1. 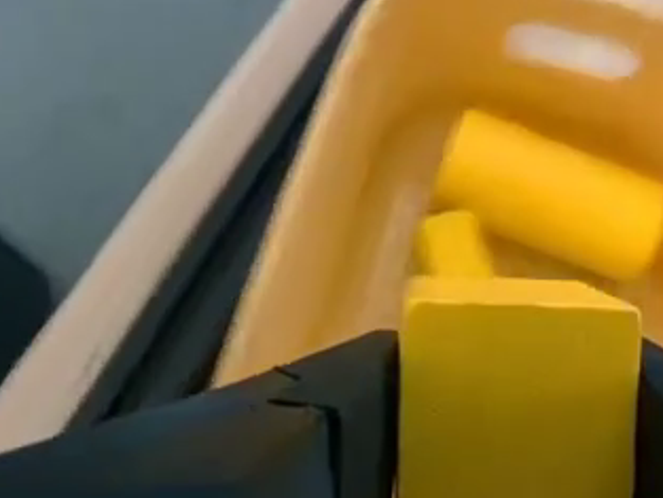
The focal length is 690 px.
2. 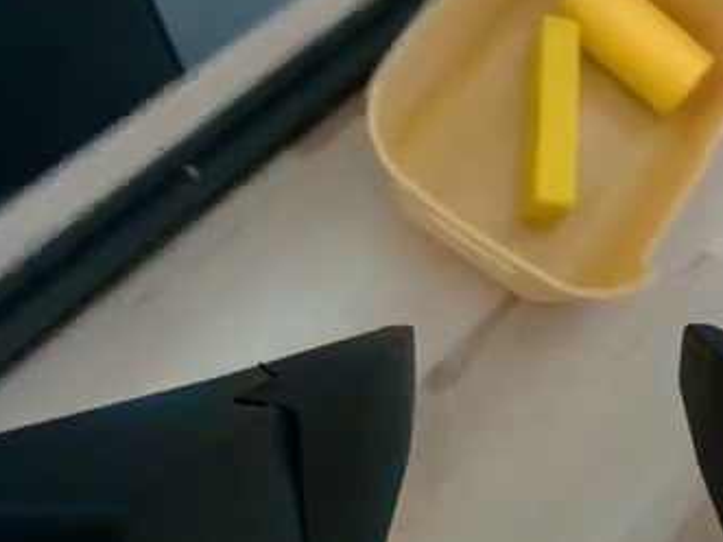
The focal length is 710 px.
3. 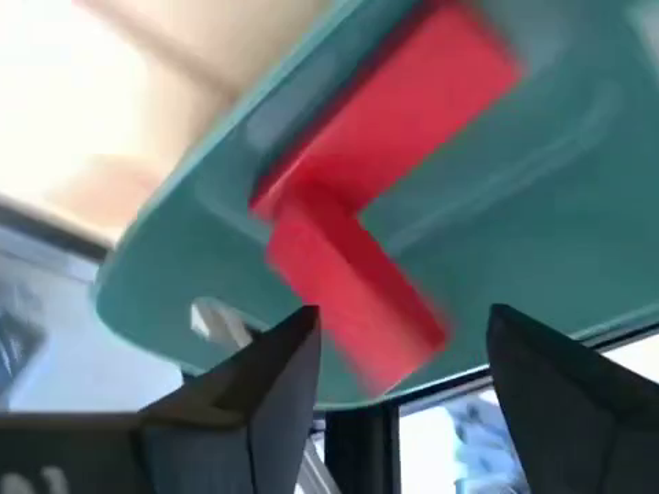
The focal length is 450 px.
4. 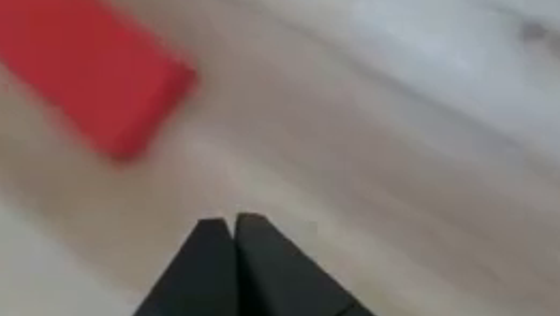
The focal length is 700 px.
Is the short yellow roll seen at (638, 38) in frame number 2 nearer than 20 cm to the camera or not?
No.
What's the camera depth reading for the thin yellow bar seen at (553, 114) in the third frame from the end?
It's 25 cm away.
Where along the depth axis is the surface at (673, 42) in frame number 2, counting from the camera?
I'd say 25 cm.
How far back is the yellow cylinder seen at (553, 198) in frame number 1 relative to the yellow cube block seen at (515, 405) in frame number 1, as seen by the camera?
Around 9 cm, I think.
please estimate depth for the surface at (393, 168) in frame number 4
Somewhere near 17 cm.
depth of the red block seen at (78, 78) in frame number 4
I'd estimate 17 cm.
